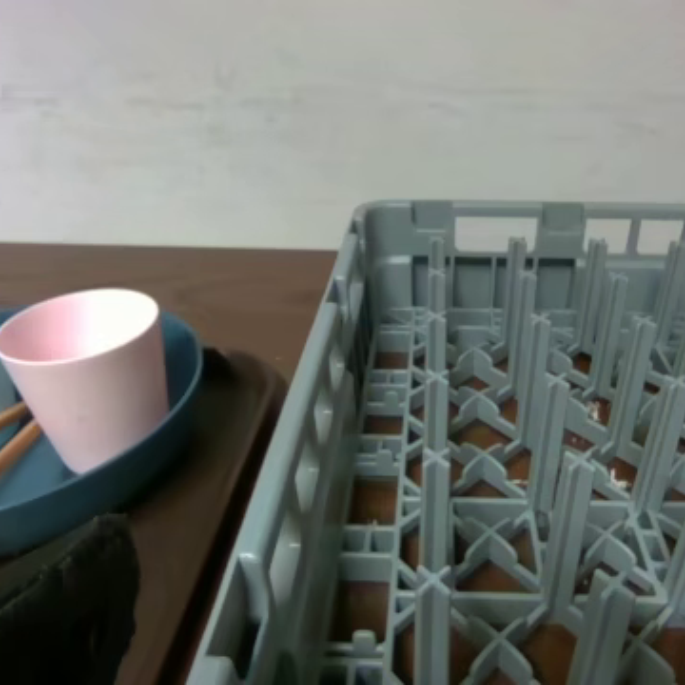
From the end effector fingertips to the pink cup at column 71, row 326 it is 12.0 inches.
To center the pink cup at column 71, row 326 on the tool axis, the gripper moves 7.5 inches to the left and 2.3 inches down.
